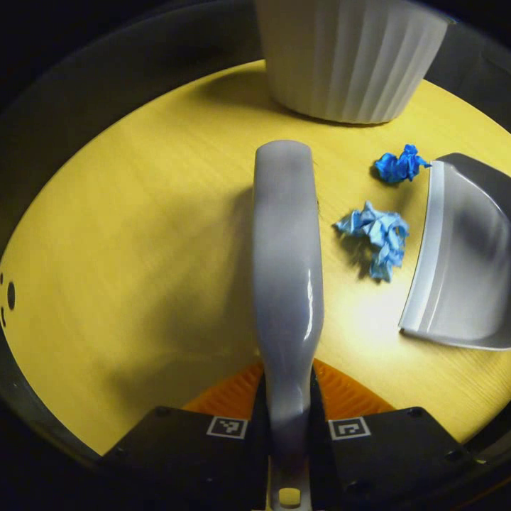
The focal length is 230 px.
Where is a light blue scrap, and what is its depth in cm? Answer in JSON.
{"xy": [377, 238], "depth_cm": 15.8}
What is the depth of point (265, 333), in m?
0.11
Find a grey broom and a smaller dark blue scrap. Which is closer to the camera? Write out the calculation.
Grey broom: at (286, 283), depth: about 10.9 cm
Smaller dark blue scrap: at (400, 165), depth: about 17.3 cm
Depths: 10.9 < 17.3
Closer: grey broom
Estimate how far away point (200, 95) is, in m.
0.25
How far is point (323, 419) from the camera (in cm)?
7.3
